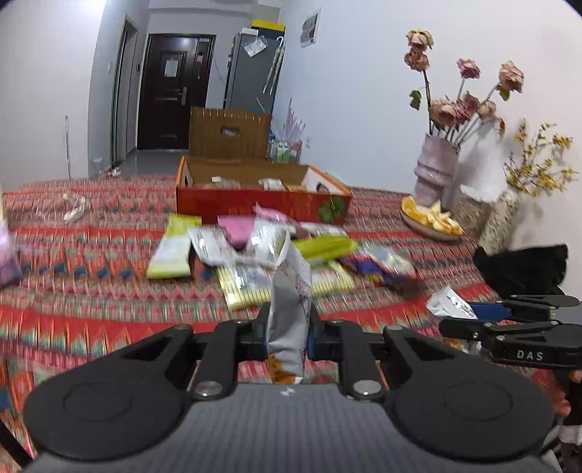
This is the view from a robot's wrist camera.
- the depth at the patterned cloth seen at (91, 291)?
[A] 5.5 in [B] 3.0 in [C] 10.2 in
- [C]
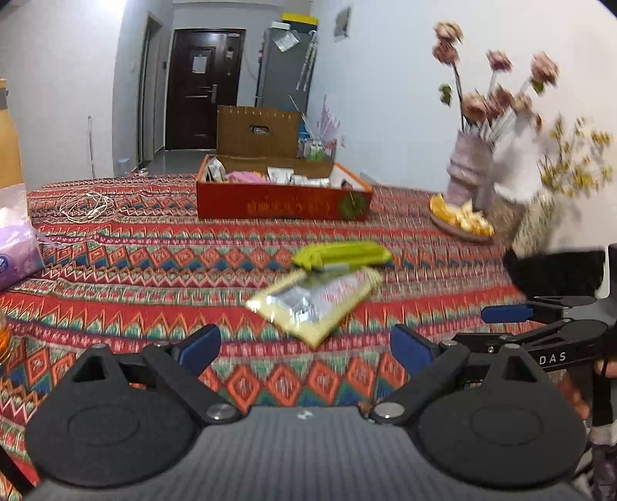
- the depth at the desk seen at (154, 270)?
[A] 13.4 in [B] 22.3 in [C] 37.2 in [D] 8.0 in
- [A]
